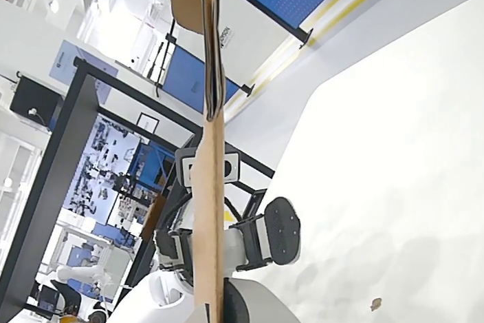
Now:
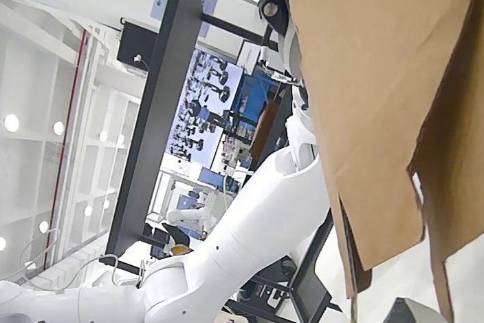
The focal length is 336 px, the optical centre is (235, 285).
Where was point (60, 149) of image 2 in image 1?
out of view
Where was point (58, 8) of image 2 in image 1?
out of view
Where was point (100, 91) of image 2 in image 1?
out of view
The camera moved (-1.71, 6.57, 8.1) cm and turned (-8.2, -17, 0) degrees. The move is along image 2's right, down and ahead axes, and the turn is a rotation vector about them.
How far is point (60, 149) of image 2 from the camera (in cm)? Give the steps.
Same point in image 1: out of view, so can't triangulate
Depth by eye ≈ 495.4 cm
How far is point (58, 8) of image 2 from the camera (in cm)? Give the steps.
Same point in image 1: out of view, so can't triangulate
Depth by eye ≈ 296.6 cm
